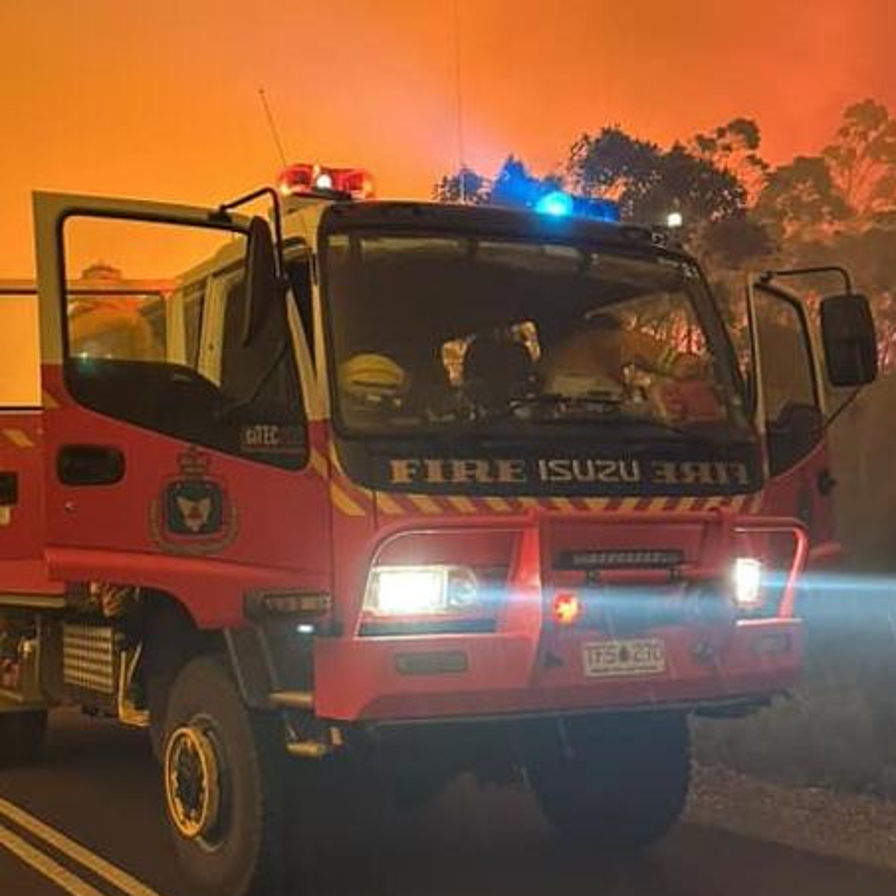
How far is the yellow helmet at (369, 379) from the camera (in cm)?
494.9
